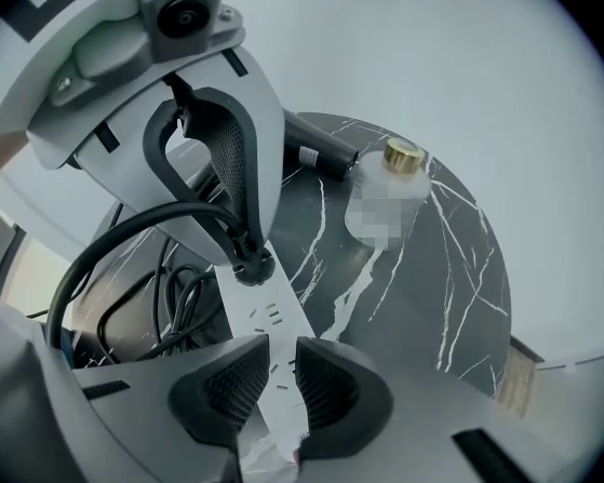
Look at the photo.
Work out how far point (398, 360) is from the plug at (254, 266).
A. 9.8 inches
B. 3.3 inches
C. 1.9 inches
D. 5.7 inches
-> D
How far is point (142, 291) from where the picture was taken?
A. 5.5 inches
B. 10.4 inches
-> A
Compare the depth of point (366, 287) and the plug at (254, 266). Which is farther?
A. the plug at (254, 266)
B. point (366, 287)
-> B
